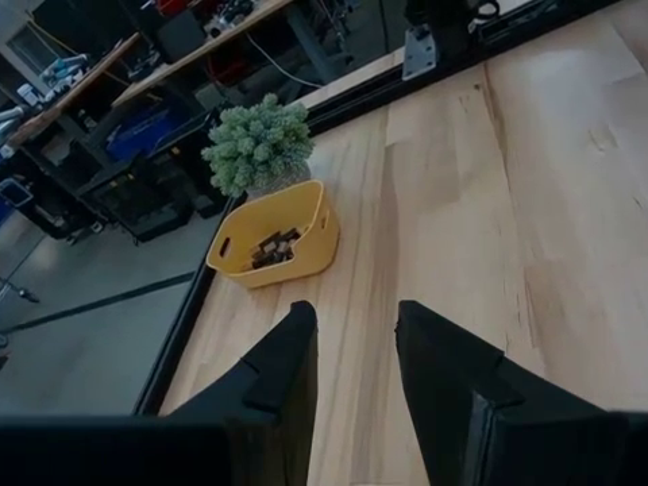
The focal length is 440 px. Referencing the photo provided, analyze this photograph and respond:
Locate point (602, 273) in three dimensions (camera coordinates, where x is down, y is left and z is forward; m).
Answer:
(0.022, -0.199, 0.317)

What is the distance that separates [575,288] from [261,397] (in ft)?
1.054

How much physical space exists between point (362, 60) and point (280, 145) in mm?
2647

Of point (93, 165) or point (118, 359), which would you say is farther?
point (93, 165)

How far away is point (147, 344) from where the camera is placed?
2.169 metres

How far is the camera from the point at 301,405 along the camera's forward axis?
0.076 m

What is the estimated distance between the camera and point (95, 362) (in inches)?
91.78

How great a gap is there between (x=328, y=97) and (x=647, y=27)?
45.9 centimetres

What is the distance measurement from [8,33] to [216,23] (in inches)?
118.64

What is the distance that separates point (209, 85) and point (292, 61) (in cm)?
97.0

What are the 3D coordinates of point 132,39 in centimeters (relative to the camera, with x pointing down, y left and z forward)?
(-157.7, 148.4, 333.6)

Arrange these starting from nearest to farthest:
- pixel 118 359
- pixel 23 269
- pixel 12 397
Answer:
pixel 118 359 → pixel 12 397 → pixel 23 269

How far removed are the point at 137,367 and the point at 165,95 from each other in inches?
83.65

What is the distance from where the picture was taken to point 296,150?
0.558m

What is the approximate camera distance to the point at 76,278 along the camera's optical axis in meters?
3.324

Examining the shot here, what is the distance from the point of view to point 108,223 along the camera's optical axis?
3.755 metres

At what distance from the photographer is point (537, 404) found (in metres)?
0.059

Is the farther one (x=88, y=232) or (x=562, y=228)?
(x=88, y=232)

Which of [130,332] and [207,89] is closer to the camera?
[130,332]

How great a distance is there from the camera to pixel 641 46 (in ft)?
1.496

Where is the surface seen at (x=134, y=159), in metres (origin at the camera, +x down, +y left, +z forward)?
(-0.513, 1.175, 2.664)

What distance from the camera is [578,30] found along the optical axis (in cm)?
53.4

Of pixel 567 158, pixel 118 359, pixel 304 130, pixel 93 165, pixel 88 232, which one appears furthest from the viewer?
pixel 88 232
